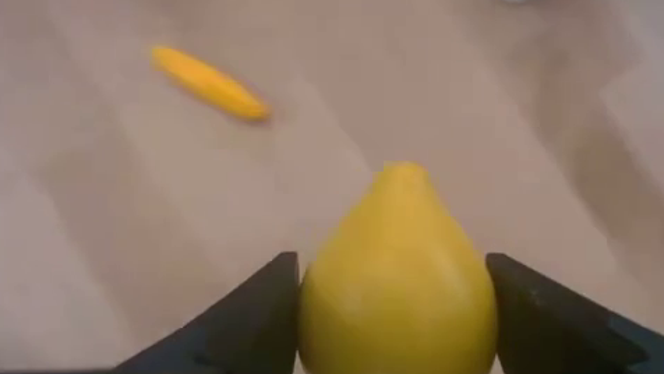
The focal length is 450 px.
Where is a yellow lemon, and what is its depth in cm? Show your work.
Position in the image: (396, 297)
Edge pixels: (305, 369), (480, 254)
Apparent span = sqrt((480 - 305)^2 + (369 - 254)^2) = 209 px
Real span ≈ 4.4 cm
Depth = focal length * real span / apparent span = 450 * 4.4 / 209 = 9.5 cm
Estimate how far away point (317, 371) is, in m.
0.094
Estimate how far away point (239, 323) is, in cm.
6.6
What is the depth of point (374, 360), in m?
0.087
